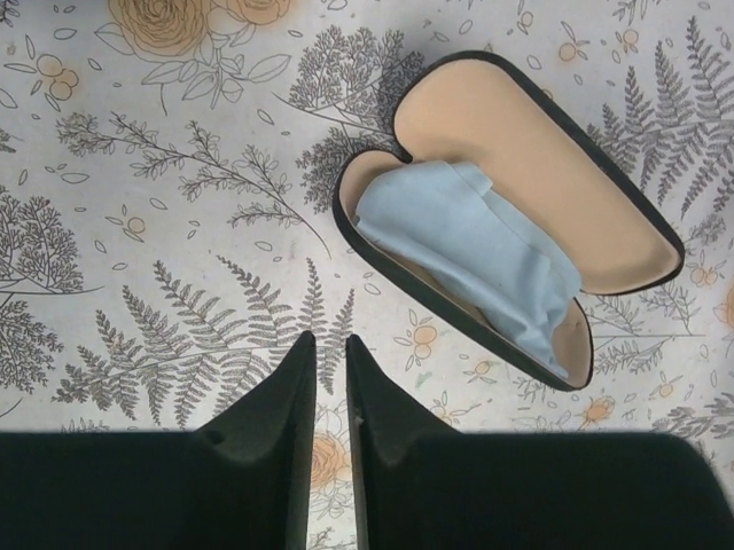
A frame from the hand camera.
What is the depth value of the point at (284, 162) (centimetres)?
22.6 cm
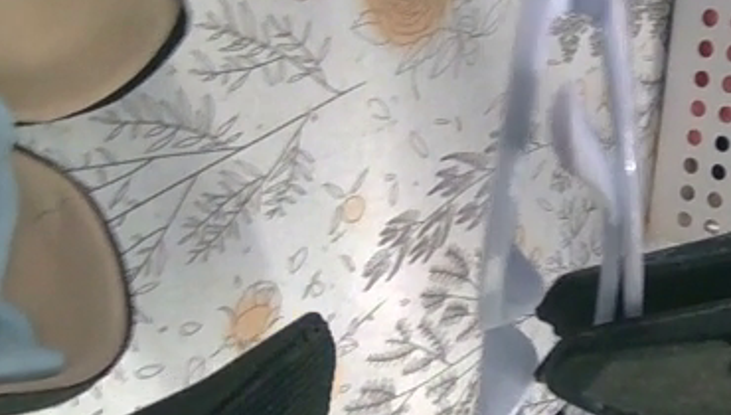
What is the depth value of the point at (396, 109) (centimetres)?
28.9 cm
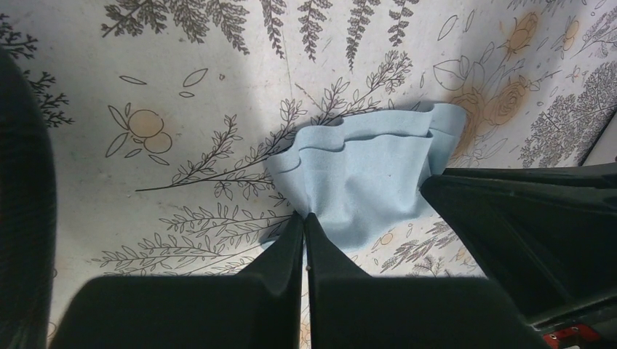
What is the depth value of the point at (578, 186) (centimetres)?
13.8 cm
